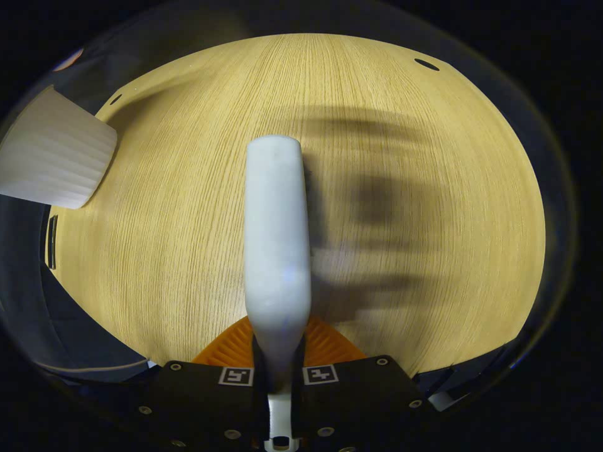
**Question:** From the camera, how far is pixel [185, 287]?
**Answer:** It's 160 mm away.

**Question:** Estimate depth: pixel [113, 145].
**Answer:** Depth: 199 mm.

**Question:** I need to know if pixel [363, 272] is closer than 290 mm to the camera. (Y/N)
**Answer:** Y

